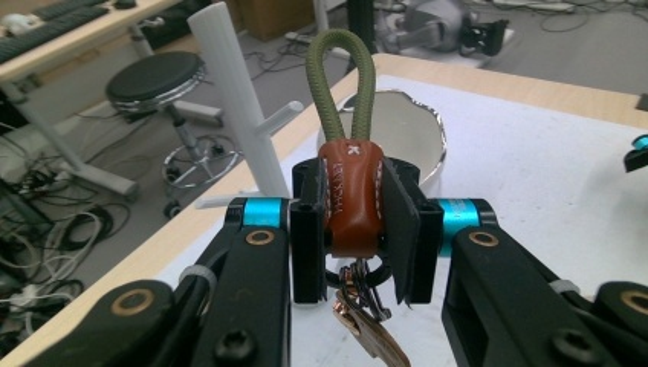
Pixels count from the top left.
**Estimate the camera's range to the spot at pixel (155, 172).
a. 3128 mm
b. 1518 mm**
b. 1518 mm

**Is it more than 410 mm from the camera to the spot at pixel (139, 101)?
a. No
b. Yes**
b. Yes

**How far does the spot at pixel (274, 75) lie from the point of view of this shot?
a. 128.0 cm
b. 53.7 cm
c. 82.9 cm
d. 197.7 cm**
d. 197.7 cm

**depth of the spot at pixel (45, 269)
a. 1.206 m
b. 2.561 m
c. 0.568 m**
a. 1.206 m

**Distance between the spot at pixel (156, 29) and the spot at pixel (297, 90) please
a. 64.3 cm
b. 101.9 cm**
b. 101.9 cm

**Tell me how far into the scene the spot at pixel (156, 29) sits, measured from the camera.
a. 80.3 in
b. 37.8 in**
a. 80.3 in

